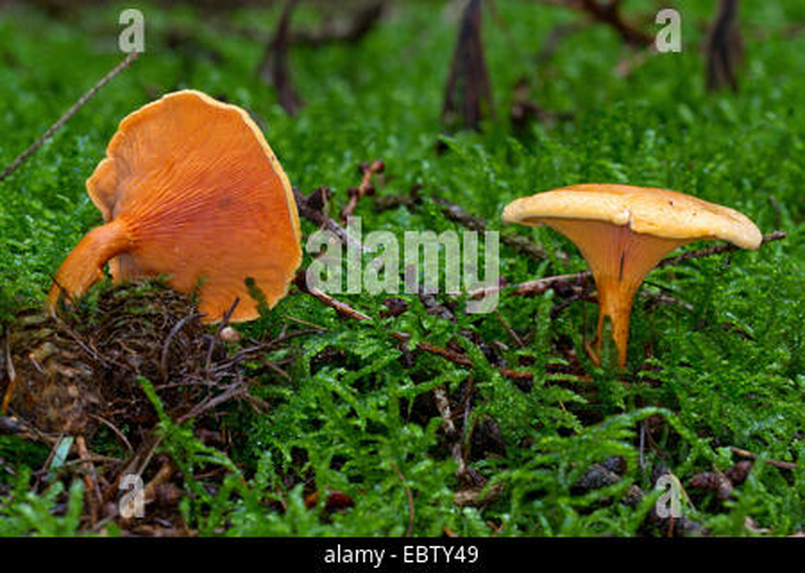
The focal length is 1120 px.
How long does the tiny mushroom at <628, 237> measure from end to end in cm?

5 cm

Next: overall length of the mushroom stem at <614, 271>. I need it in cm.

3 cm

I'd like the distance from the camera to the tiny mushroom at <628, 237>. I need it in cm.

21 cm

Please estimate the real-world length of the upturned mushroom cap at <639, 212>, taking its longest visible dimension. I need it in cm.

4 cm

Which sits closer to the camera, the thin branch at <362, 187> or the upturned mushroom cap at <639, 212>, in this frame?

The upturned mushroom cap

